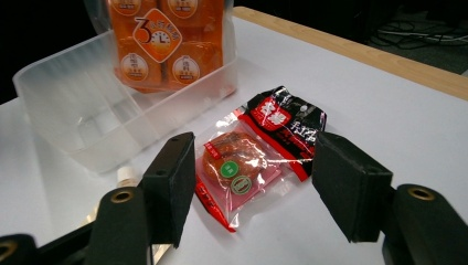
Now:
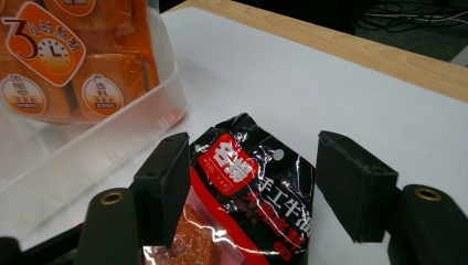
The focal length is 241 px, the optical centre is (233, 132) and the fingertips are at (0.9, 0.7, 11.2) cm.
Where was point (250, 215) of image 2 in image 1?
[285, 140]
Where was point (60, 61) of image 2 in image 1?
[163, 45]
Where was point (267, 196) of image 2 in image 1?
[296, 131]
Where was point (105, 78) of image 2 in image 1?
[190, 58]
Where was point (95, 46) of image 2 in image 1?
[188, 37]
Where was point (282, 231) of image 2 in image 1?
[306, 147]
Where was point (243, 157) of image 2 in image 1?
[280, 111]
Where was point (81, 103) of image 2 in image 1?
[170, 74]
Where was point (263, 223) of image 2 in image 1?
[293, 144]
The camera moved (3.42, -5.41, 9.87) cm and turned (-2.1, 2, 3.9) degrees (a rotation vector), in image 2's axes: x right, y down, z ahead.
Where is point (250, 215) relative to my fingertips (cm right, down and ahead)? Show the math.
In image 1: (285, 140)
Lens distortion: small
Without the rotation = (285, 140) rotated by (2.1, -2, -3.9) degrees = (276, 128)
Parallax in y = 128 - 215 = -87 px
Pixels from centre = 128 - 132 = -4 px
Depth = (focal length * move down - pixels from centre * move ahead) / parallax = (241 * (-5.41) - (-4) * 9.87) / (-87) = (-1303.81 - (-39.48)) / (-87) = -1264.33 / (-87) = 14.5 cm
Right of the camera = (x - centre x) * depth / focal length = (250 - 233) * 14.5 / 241 = 1.0 cm
Down from the camera = (y - centre y) * depth / focal length = (215 - 132) * 14.5 / 241 = 5.0 cm
Offset = (right, down, depth) - fingertips = (1.0, 5.0, 14.5) - (0.9, 0.7, 11.2) = (0.1, 4.3, 3.3) cm
Would the fingertips close on that exact spot? no
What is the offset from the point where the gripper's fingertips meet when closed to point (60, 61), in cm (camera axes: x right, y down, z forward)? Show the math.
In image 1: (163, 45)
Lens distortion: small
Without the rotation = (163, 45) rotated by (2.1, -2, -3.9) degrees = (147, 39)
Parallax in x = 147 - 60 = 87 px
Pixels from centre = 147 - 233 = -86 px
Depth = (focal length * move right - pixels from centre * move ahead) / parallax = (241 * 3.42 - (-86) * 9.87) / 87 = (824.22 - (-848.82)) / 87 = 1673.04 / 87 = 19.2 cm
Right of the camera: about -14.0 cm
Down from the camera: about -5.7 cm
Offset = (right, down, depth) - fingertips = (-14.0, -5.7, 19.2) - (0.9, 0.7, 11.2) = (-14.9, -6.4, 8.0) cm
Would the fingertips close on that exact spot? no
